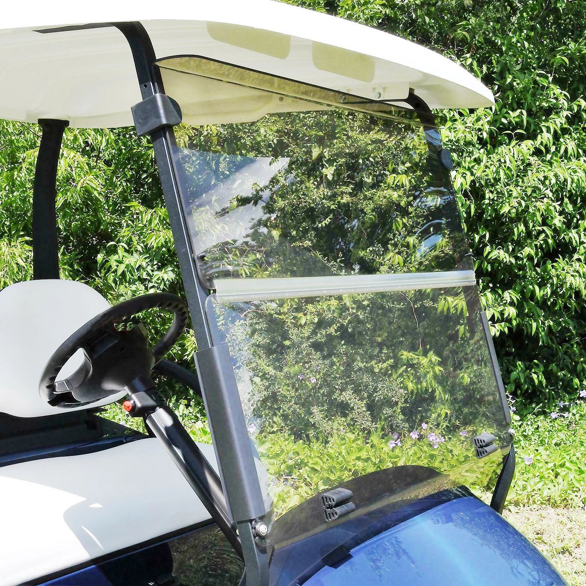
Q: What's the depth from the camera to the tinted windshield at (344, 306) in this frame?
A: Approx. 6.6 feet.
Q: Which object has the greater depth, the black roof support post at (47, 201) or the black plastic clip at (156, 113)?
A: The black roof support post.
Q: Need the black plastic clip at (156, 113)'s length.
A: Approx. 0.3 feet.
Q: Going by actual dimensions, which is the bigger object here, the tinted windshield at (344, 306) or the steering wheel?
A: The tinted windshield.
